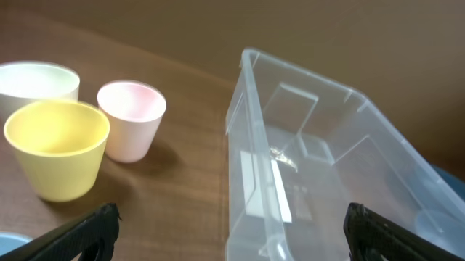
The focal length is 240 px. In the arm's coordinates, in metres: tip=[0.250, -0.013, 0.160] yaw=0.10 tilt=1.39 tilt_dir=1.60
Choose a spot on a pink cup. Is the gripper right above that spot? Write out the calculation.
Pink cup: at (131, 101)
Where the gripper would land: below the image
Offset right in the image: about -0.100 m
Offset up in the image: about 0.218 m
Image right, in the arm's axes = (cos(yaw), sin(yaw)) = (cos(0.10), sin(0.10)) = (0.995, 0.100)
Image up, in the arm's axes = (-sin(yaw), cos(yaw)) = (-0.100, 0.995)
Move = offset right * image right + offset up * image up = -0.100 * (0.995, 0.100) + 0.218 * (-0.100, 0.995) = (-0.121, 0.207) m
Target = tip + move = (0.250, -0.013) + (-0.121, 0.207) = (0.129, 0.194) m
Length of the move = sqrt((-0.121)^2 + 0.207^2) = 0.240 m
Lined up (within 0.02 m)? 0.240 >= 0.02, so no
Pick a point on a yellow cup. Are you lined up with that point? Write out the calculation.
Yellow cup: at (57, 130)
Where the gripper would land: below the image
Offset right in the image: about -0.145 m
Offset up in the image: about 0.134 m
Image right, in the arm's axes = (cos(yaw), sin(yaw)) = (cos(0.10), sin(0.10)) = (0.995, 0.100)
Image up, in the arm's axes = (-sin(yaw), cos(yaw)) = (-0.100, 0.995)
Move = offset right * image right + offset up * image up = -0.145 * (0.995, 0.100) + 0.134 * (-0.100, 0.995) = (-0.158, 0.119) m
Target = tip + move = (0.250, -0.013) + (-0.158, 0.119) = (0.092, 0.106) m
Length of the move = sqrt((-0.158)^2 + 0.119^2) = 0.198 m
Lined up (within 0.02 m)? 0.198 >= 0.02, so no
